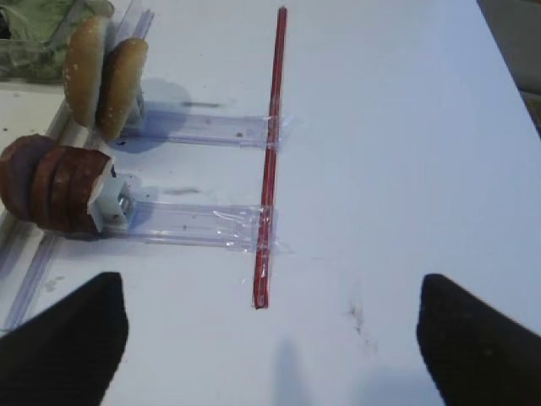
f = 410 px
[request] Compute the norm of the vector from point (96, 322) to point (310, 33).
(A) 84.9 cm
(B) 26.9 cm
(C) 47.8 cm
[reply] (C)
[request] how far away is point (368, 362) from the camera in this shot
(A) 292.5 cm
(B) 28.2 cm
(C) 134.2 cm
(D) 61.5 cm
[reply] (B)
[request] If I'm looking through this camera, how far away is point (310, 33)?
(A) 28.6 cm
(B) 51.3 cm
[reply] (B)
